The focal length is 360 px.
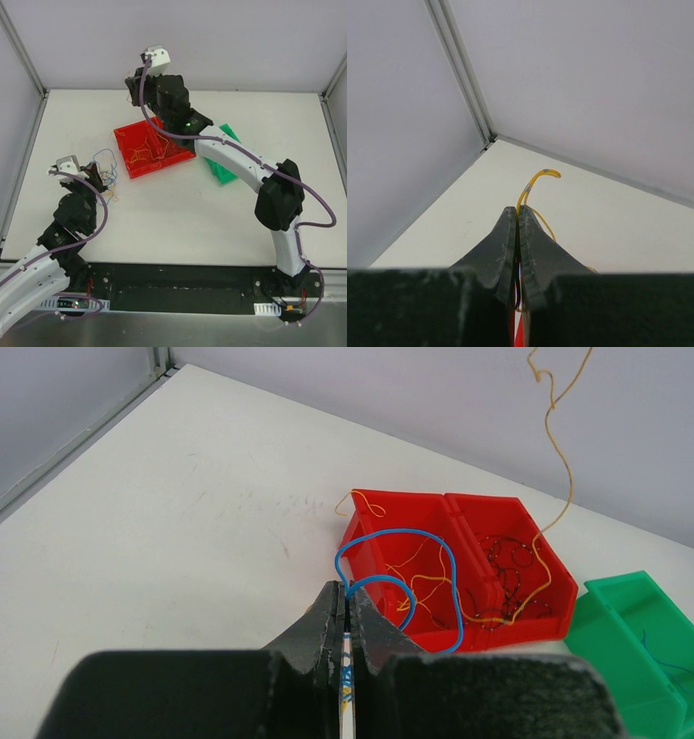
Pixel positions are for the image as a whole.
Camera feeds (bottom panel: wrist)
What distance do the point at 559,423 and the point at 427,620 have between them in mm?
427

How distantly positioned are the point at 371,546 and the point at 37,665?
29.0cm

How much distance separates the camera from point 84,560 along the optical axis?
33.6cm

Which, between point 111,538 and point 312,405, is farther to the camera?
point 312,405

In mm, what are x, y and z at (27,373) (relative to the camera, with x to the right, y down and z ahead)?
(-352, -189, 381)

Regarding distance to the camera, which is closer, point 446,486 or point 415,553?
point 415,553

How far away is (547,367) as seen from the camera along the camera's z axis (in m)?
0.524

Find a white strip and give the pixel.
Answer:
(345,694)

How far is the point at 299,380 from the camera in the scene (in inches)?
23.59

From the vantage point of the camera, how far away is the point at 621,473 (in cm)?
62.4

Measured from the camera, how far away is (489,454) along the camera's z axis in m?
0.641

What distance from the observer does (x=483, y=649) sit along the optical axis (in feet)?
1.208

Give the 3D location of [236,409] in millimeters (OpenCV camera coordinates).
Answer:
(-180, -216, 554)

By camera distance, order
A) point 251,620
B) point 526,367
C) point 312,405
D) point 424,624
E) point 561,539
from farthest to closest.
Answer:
1. point 312,405
2. point 561,539
3. point 526,367
4. point 424,624
5. point 251,620

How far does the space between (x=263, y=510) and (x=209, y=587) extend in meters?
0.123

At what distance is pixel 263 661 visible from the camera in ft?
0.109

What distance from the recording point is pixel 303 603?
374mm

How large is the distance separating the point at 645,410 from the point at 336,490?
0.497 m
